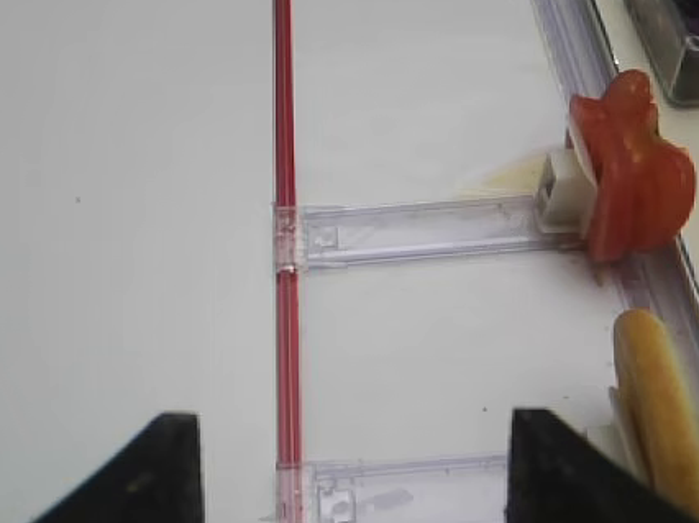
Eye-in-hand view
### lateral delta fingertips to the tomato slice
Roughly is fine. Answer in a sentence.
The off-center distance of the tomato slice from the gripper centerline is 13 cm to the right.

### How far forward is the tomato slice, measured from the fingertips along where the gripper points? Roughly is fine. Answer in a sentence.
For the fingertips to be even with the tomato slice, the arm must advance 24 cm.

